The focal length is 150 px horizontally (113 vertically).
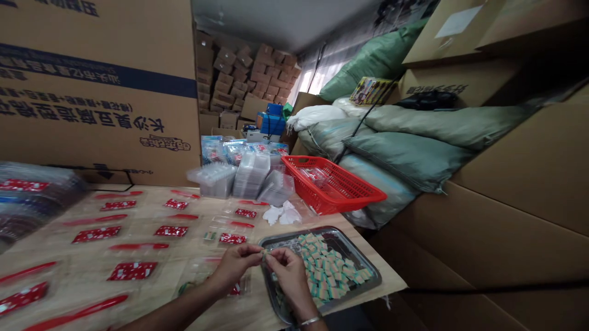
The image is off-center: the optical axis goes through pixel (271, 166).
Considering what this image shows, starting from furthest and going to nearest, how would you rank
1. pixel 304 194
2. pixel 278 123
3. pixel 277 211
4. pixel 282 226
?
pixel 278 123 > pixel 304 194 > pixel 277 211 > pixel 282 226

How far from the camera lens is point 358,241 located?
50.9 cm

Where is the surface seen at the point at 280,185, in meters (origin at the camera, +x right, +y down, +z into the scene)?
(0.034, 0.095, 0.547)

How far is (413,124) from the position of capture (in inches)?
26.19

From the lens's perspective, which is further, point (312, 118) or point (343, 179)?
point (312, 118)

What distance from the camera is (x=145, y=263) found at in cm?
33.4

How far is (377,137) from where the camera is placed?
27.83 inches

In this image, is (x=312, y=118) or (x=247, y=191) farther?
(x=312, y=118)

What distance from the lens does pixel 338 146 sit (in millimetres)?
867

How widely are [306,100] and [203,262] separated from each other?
1.528m

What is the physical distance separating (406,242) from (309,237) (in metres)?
0.610

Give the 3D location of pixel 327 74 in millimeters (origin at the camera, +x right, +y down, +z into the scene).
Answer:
(1029, -2244, 2672)

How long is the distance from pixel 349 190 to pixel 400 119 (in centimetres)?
53.3

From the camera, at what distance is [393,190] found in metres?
0.640

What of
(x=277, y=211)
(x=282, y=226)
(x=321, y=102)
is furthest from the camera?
(x=321, y=102)

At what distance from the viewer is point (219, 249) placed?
39.8 centimetres

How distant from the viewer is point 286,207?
58.2 centimetres

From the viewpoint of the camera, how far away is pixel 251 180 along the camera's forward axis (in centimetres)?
56.0

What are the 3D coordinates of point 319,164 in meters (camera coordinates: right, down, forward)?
(0.300, -0.010, 0.912)

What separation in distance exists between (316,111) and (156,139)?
109.3 centimetres

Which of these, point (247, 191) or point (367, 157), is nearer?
point (247, 191)

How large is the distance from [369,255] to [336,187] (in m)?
0.423

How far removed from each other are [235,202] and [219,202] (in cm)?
5.9
